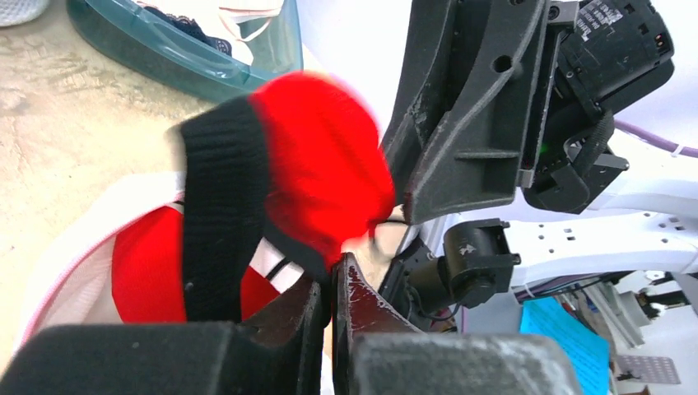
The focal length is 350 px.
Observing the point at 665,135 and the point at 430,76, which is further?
the point at 665,135

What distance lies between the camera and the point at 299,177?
10.6 cm

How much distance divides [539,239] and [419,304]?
0.547 ft

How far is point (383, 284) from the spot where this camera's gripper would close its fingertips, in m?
0.34

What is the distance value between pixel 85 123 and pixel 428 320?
44.1 centimetres

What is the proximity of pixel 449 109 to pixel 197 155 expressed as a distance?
12.2 centimetres

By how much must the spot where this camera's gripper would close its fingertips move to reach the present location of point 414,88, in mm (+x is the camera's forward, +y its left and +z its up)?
(10, -35, 75)

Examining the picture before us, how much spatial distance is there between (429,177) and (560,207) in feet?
0.67

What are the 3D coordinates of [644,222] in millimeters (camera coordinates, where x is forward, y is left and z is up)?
(379, -315, -23)

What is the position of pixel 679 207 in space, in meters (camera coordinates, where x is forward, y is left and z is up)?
(0.316, -0.293, -0.006)

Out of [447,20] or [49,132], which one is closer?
[447,20]

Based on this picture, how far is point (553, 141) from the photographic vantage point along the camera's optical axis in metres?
0.25

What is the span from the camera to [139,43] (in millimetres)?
327

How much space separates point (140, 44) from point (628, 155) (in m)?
0.44

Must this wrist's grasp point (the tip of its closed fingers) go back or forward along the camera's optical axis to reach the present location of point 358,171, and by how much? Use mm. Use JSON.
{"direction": "back", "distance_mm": 34}

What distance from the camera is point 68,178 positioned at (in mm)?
269

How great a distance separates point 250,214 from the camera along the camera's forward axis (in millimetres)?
92

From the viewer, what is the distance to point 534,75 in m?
0.16

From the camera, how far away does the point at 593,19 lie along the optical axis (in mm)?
206

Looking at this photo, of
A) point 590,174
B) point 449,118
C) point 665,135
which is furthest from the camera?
point 665,135

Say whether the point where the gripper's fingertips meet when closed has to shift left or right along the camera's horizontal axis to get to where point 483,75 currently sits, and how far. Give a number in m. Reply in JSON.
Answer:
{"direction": "right", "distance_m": 0.062}

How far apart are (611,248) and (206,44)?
1.495 feet

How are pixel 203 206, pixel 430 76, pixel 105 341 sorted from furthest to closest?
pixel 430 76 → pixel 203 206 → pixel 105 341

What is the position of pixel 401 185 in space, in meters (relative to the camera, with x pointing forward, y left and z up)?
(0.147, -0.020, 0.006)

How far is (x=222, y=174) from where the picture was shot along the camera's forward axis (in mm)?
86

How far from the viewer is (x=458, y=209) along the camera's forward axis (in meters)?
0.15

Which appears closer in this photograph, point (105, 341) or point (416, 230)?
point (105, 341)
